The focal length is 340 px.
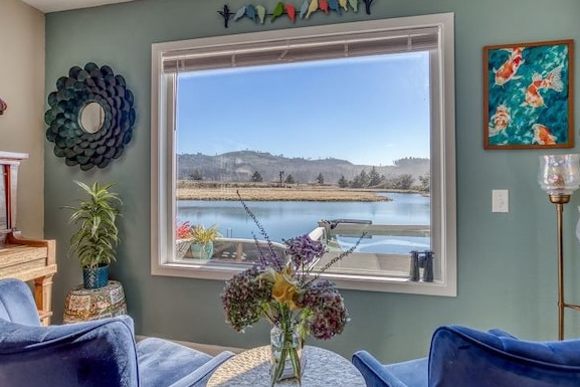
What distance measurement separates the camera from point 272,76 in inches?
90.6

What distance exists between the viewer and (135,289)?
247 centimetres

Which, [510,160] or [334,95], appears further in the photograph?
[334,95]

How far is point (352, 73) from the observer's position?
2.16m

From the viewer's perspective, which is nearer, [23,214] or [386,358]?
[386,358]

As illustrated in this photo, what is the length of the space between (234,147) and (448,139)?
1381 mm

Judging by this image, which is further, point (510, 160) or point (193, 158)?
point (193, 158)

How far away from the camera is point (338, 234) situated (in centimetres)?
224

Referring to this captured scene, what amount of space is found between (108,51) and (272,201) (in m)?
1.65

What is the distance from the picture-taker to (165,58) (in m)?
2.38

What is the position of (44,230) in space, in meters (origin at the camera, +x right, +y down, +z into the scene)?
(-1.90, 0.29, 2.66)

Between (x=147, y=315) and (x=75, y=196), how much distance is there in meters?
1.05

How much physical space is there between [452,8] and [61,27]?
2.77 metres

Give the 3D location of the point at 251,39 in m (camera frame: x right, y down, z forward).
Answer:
(-0.25, -1.00, 2.22)

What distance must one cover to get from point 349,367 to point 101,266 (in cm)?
189

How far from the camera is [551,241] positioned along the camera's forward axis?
5.97 ft

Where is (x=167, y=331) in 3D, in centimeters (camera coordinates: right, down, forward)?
(-87, 97, 241)

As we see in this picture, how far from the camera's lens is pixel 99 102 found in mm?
2472

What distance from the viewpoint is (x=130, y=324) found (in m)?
1.11

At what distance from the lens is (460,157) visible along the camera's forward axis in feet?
6.33

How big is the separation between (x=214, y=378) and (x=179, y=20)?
2241mm
